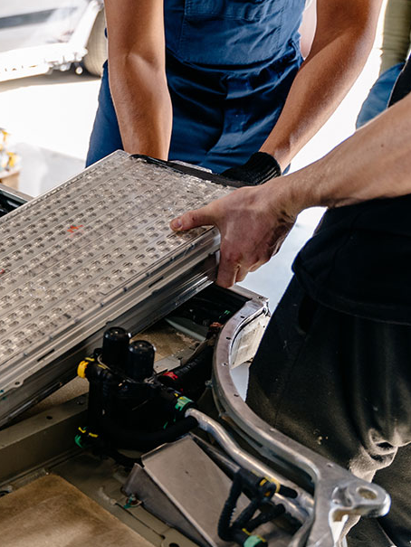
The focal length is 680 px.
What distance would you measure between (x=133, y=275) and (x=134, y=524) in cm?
37

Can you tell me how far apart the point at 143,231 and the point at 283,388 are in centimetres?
35

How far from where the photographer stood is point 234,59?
68.2 inches

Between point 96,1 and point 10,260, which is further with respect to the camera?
point 96,1

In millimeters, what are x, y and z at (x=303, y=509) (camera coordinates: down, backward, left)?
(275, -789, -114)

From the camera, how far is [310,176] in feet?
3.24

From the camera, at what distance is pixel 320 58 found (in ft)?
5.29

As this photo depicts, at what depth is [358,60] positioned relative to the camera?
1.61m

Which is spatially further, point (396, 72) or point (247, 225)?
point (396, 72)

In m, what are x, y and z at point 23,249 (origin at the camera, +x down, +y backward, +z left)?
(-0.04, -1.16, 0.31)

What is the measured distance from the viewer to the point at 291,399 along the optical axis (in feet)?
3.48

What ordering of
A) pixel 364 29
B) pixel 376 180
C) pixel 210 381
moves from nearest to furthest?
pixel 376 180
pixel 210 381
pixel 364 29

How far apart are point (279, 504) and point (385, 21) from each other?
2.24 meters

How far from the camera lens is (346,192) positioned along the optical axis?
0.94m

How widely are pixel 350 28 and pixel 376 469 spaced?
3.30 ft

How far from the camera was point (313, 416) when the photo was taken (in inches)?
41.2

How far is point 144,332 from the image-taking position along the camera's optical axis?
1342mm

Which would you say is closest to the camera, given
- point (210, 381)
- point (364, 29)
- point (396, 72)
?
point (210, 381)

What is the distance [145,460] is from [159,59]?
1.14 meters

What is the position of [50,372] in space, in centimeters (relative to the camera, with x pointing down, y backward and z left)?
(14, -95, 22)

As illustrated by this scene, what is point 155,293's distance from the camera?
1064 mm

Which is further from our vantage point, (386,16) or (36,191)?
(36,191)

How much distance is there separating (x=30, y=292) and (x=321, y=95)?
2.93 ft
